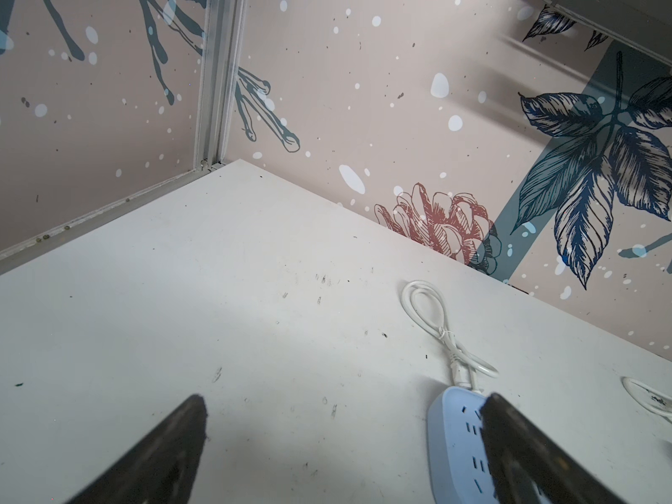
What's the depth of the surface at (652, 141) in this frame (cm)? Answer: Around 42.8 cm.
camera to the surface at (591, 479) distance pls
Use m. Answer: About 0.060 m.
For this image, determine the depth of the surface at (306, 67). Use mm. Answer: About 473 mm from the camera.
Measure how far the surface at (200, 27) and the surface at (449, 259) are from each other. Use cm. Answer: Somewhere around 54.7 cm.
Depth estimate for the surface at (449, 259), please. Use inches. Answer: The surface at (449, 259) sits about 21.2 in away.
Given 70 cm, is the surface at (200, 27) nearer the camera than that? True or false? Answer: True.
